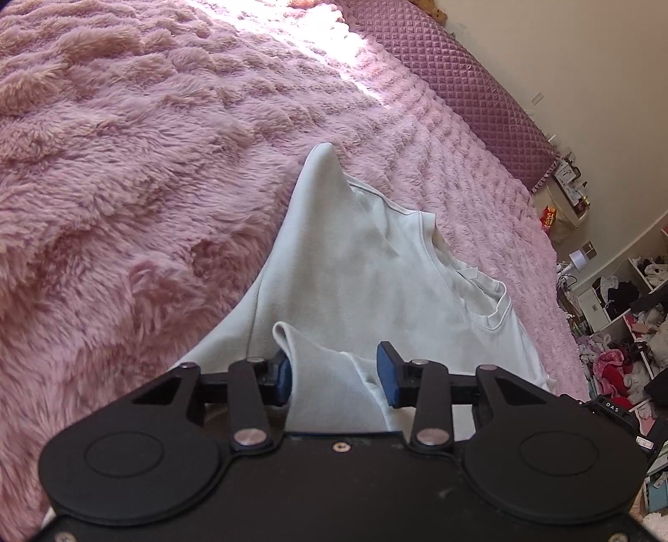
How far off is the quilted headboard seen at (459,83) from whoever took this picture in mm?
1411 millimetres.
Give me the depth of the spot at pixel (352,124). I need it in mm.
465 millimetres.
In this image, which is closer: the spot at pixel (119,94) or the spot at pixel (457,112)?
The spot at pixel (119,94).
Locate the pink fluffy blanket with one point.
(124,166)
